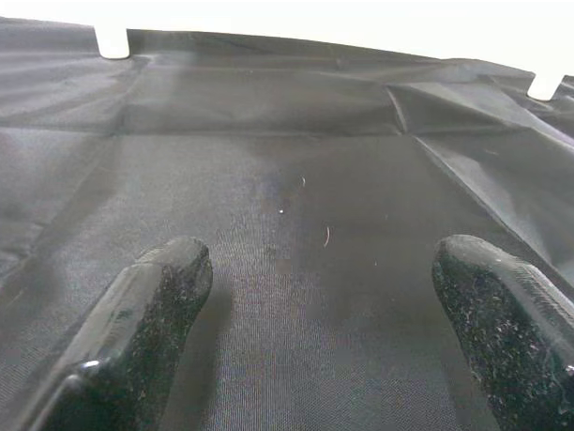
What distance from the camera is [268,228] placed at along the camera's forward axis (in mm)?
184

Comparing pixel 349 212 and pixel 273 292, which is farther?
pixel 349 212

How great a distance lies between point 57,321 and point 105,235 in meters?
0.049

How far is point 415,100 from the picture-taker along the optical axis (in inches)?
14.45

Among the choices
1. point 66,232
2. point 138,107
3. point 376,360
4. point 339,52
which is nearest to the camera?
point 376,360

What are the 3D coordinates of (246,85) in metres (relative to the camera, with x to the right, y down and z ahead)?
(-0.037, -0.117, 0.343)

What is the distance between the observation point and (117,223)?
18.1cm

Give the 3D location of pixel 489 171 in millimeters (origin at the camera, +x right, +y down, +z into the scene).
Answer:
(144, -31, 267)

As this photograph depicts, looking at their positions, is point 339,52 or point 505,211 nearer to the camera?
point 505,211

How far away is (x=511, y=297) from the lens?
69 mm

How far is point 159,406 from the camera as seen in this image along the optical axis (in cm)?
7.3

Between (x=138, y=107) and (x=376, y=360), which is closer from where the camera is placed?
(x=376, y=360)

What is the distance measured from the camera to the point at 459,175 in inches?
10.08

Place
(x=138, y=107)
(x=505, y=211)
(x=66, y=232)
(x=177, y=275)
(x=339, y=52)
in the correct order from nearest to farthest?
(x=177, y=275) < (x=66, y=232) < (x=505, y=211) < (x=138, y=107) < (x=339, y=52)

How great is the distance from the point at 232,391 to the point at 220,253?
64 millimetres

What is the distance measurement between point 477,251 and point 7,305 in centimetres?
15.8

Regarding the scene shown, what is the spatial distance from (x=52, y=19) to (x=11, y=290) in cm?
44.7

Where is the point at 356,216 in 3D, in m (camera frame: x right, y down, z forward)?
(0.037, 0.001, 0.200)

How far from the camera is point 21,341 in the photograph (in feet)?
0.416

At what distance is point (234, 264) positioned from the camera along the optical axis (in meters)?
0.162

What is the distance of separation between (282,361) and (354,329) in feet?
0.097

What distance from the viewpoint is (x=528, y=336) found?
6.4cm

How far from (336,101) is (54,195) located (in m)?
0.234
